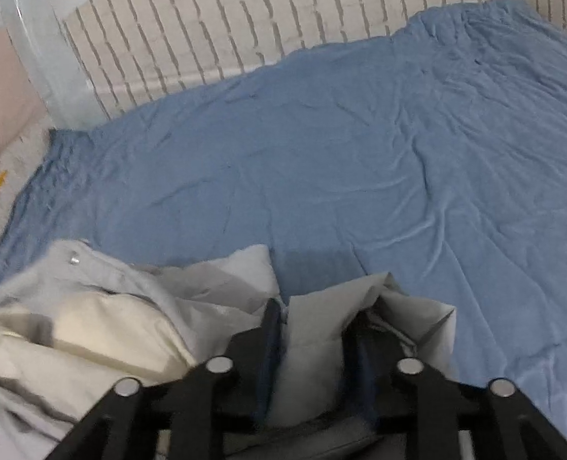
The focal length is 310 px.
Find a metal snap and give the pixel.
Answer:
(74, 256)

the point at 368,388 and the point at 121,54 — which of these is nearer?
the point at 368,388

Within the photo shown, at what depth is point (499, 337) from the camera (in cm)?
21.0

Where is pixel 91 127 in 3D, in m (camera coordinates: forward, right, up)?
(1.198, -0.908, 0.469)

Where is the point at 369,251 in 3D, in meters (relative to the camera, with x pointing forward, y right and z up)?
(0.334, 0.095, -0.023)

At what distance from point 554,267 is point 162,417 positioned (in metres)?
0.343

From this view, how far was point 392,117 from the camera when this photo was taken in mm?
513

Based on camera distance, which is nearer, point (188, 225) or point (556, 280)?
point (556, 280)

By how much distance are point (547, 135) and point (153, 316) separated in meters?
0.560

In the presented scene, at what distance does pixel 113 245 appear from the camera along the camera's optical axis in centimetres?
49.9

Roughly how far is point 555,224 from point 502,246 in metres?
0.083

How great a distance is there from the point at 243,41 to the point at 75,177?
0.755 m

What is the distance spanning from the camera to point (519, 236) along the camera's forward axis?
26.7 centimetres

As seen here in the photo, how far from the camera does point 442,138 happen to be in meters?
0.426

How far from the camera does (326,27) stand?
3.075ft

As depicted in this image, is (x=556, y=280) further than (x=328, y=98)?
No

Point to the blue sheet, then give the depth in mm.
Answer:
(465, 177), 352 mm

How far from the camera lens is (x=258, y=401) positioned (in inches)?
2.66

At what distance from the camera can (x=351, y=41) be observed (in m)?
0.915
